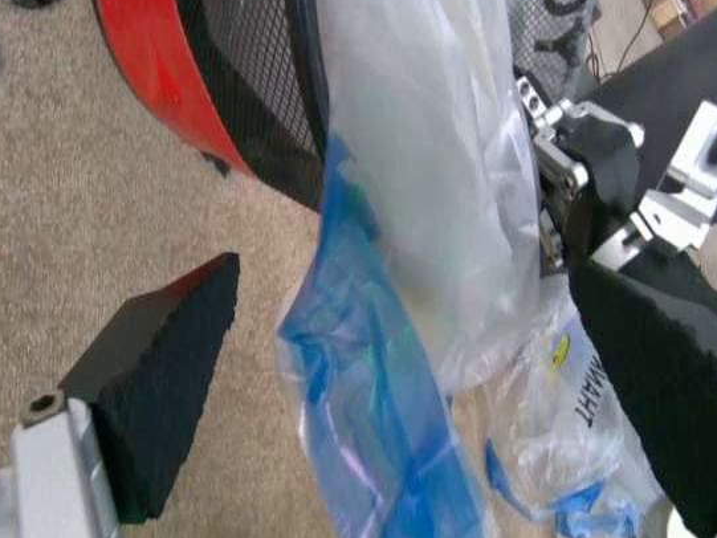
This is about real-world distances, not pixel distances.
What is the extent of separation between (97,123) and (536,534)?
822 mm

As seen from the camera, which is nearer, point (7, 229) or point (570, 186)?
point (570, 186)

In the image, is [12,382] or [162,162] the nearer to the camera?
[12,382]

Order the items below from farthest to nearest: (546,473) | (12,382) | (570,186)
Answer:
(546,473)
(12,382)
(570,186)

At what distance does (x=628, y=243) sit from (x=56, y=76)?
49.4cm

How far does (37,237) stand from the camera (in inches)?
15.00

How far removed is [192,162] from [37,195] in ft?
0.477

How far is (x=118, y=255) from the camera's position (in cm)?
42.0

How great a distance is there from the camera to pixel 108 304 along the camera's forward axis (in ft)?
1.337

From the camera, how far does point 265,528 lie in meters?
0.495

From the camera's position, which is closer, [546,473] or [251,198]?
[251,198]

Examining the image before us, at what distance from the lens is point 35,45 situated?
1.333 ft

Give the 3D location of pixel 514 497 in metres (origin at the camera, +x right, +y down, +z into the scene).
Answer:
(0.274, 0.299, 0.743)

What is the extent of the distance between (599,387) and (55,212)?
2.600 ft

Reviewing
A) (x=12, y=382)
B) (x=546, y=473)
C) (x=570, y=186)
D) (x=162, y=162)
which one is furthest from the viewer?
(x=546, y=473)

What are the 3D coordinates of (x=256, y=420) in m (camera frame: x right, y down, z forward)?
(-0.120, 0.135, 0.512)

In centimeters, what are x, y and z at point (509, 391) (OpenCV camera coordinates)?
(27.9, 16.9, 78.5)

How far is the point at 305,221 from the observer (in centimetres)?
57.2

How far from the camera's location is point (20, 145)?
38.5 centimetres

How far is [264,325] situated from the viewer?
51.5 cm

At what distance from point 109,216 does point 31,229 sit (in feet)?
0.203

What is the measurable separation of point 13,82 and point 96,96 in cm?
6.4

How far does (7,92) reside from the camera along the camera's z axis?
0.386m
